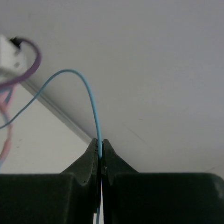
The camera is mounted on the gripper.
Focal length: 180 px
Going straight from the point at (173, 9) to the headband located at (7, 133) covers 23.7 inches.
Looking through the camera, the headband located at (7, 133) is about 21.8 inches away.
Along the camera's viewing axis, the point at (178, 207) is 1.3 inches out.
